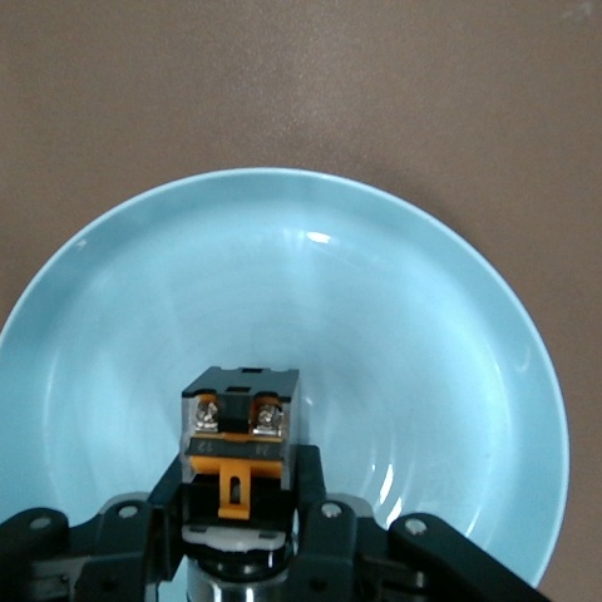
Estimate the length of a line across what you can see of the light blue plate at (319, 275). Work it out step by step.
Physical size ≈ 17.1 cm
Edges: (3, 331), (560, 393)
Apparent size = √((560 − 3)² + (393 − 331)²) = 560 px
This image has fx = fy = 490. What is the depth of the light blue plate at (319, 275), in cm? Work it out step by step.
Depth = focal length × physical size / apparent size = 490 × 17.1 / 560 = 15.0 cm
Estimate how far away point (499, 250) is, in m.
0.160
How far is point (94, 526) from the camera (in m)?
0.117
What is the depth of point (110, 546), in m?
0.101
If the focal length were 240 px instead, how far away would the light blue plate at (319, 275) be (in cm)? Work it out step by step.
Depth = focal length × physical size / apparent size = 240 × 17.1 / 560 = 7.3 cm
